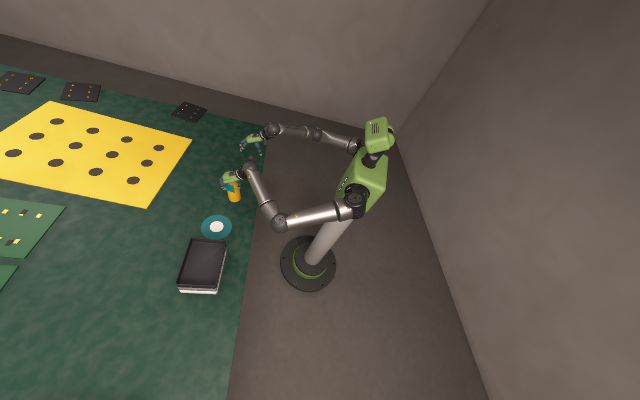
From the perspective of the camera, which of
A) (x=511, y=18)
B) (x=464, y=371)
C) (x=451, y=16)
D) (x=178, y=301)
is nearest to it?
(x=178, y=301)

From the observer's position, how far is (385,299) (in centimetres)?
219.1

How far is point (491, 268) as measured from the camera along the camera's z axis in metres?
2.099

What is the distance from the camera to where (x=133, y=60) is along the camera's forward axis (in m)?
2.924

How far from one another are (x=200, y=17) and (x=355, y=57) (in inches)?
74.11

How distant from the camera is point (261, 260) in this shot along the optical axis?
2.043 meters

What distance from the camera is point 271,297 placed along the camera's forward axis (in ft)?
6.199

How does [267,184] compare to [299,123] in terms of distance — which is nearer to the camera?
[267,184]

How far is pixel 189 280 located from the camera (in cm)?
101.1

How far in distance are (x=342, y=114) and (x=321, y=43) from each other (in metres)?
1.054

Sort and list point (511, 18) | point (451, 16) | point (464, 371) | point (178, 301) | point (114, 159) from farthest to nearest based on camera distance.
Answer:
point (451, 16), point (511, 18), point (464, 371), point (114, 159), point (178, 301)

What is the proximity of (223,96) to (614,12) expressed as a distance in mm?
3797

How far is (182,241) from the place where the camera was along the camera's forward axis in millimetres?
1186

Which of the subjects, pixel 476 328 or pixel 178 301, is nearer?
pixel 178 301

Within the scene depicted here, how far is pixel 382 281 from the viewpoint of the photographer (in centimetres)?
229.4

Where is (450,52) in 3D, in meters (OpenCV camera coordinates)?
(1.709, -1.932, 2.981)

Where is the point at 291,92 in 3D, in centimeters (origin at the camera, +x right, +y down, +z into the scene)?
(-41.7, -157.5, 333.4)

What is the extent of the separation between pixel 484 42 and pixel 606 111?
154.8 cm

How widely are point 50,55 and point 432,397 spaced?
531.6 cm

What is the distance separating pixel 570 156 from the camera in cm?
168.2

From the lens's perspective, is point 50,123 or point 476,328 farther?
point 476,328

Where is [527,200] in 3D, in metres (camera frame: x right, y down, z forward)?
(1.737, 0.004, 1.905)

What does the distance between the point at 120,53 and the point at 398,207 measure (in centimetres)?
403.7
